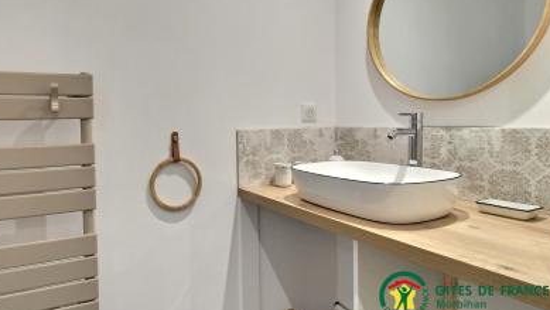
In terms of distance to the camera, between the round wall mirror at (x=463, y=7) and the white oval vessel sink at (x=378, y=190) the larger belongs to the round wall mirror.
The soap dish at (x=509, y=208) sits 104 cm from the camera.
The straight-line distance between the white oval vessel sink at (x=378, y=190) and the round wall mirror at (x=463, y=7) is 60 cm.
